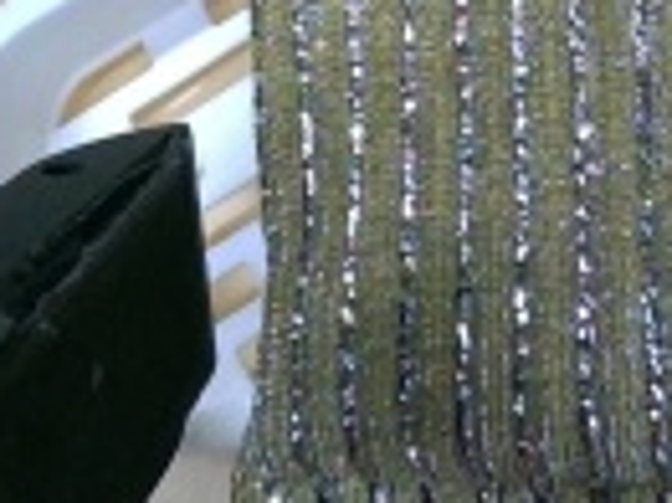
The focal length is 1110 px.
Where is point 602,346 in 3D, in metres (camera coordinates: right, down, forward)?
(0.027, 0.010, 0.111)

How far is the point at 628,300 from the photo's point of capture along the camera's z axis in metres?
0.110

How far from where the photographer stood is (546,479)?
113 millimetres

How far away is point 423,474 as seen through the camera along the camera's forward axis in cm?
11.8

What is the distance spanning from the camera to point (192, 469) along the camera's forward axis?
16.0 centimetres

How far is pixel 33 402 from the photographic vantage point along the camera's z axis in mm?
76

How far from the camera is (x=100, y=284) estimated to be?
8.3 centimetres

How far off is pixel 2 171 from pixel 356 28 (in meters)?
0.056

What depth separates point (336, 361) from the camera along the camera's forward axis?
0.121 m

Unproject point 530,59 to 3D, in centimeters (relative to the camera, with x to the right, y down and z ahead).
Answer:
(2.0, -2.0, 11.3)

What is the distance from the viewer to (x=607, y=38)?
11.0 cm

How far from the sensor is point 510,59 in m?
0.114

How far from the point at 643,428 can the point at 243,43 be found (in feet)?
0.256

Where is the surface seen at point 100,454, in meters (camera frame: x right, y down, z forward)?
(-0.015, 0.013, 0.085)

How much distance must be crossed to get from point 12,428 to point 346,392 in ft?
0.166
